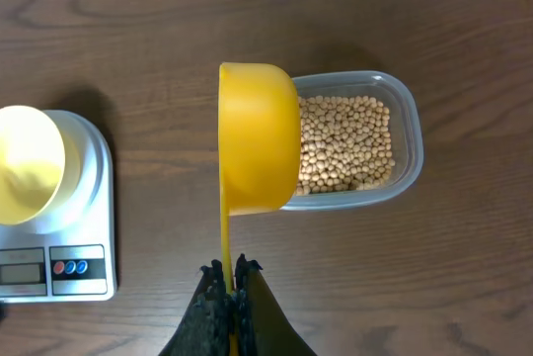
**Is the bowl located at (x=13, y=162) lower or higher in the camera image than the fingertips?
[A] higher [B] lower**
A

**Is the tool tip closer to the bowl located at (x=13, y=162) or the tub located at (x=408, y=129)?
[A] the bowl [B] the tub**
B

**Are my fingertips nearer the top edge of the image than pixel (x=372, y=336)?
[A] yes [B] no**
A

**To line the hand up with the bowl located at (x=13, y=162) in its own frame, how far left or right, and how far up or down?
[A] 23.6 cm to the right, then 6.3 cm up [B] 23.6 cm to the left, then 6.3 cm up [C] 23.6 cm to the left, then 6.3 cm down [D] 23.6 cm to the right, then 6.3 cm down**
C

